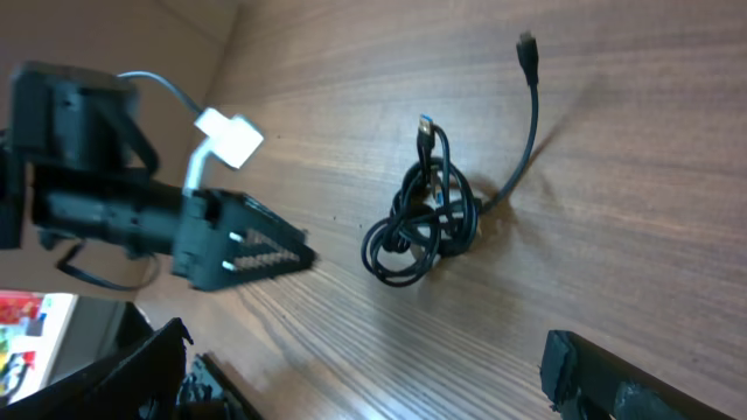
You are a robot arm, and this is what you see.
Q1. Camera view: the small plug at pixel 528,53 left or right of the gripper?
A1. right

Q2. According to the camera on the gripper, do we move up or down to point at the small plug at pixel 528,53?
A2. up

Q3. gripper pushed 60 centimeters where it points... still short of the small plug at pixel 528,53? Write 1 for yes and 0 for no.
A3. 0

